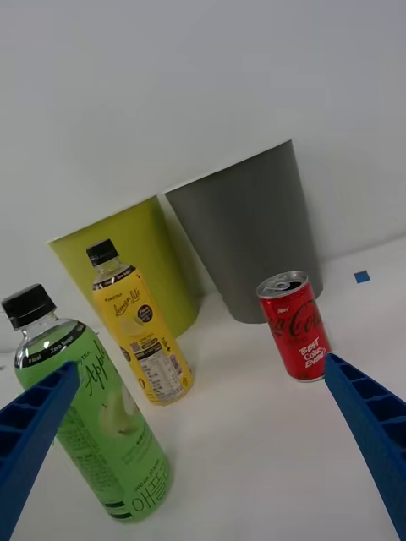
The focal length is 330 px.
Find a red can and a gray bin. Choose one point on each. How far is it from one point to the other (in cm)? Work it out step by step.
Red can: at (291, 308), depth: about 31.4 cm
Gray bin: at (243, 226), depth: about 43.3 cm
Difference in the image plane: about 10.0 cm
Depth difference = 43.3 - 31.4 = 11.9 cm
Distance = sqrt(difference in the image plane^2 + depth difference^2) = sqrt(10.0^2 + 11.9^2) = 15.5 cm
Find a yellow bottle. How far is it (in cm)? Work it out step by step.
Location: (123, 299)
Edge pixels: (95, 244), (175, 400)
Size in the image = sqrt((175 - 95)^2 + (400 - 244)^2) = 175 px
Real size: about 20.6 cm
Distance = focal length * real size / size in the image = 330 * 20.6 / 175 = 38.8 cm
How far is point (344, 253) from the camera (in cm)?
60.6
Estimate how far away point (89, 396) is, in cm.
24.3
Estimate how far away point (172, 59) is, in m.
0.534
